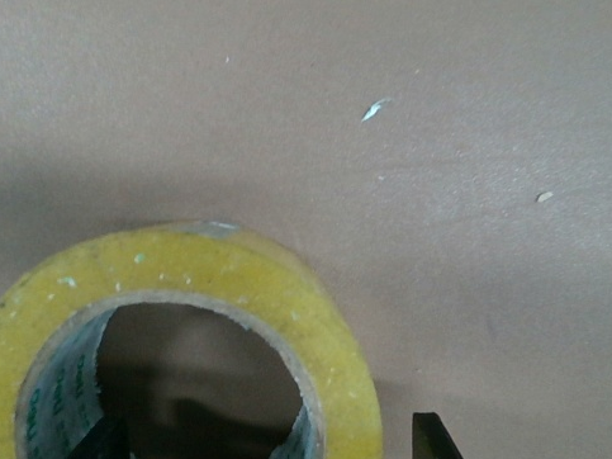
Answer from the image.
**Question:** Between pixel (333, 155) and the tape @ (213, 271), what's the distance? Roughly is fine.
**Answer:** Roughly 66 mm in a straight line.

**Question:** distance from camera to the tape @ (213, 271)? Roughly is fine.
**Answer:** Approximately 121 mm.

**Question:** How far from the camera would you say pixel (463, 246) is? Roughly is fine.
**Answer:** The camera is 170 mm from pixel (463, 246).

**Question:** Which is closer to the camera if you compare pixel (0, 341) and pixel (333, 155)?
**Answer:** Pixel (0, 341) is closer.

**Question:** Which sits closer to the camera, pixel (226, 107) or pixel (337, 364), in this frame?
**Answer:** Pixel (337, 364) is in front.

